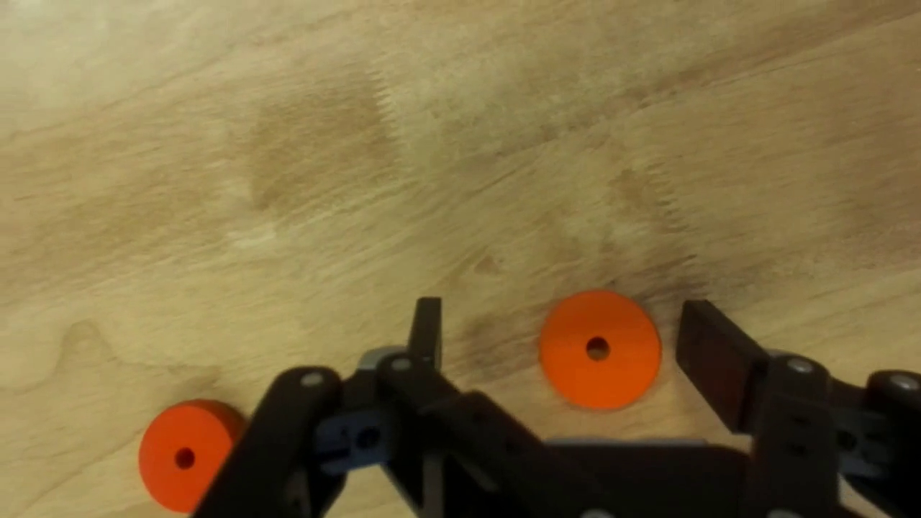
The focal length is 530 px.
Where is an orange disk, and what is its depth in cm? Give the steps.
Location: (599, 335)
Edges: (540, 350), (660, 350)
Size in pixels = 660 - 540 = 120 px
Real size ≈ 3.6 cm
Depth = focal length * real size / size in pixels = 530 * 3.6 / 120 = 15.9 cm
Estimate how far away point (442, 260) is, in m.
0.18
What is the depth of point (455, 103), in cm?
18.7
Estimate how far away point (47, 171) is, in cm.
20.6
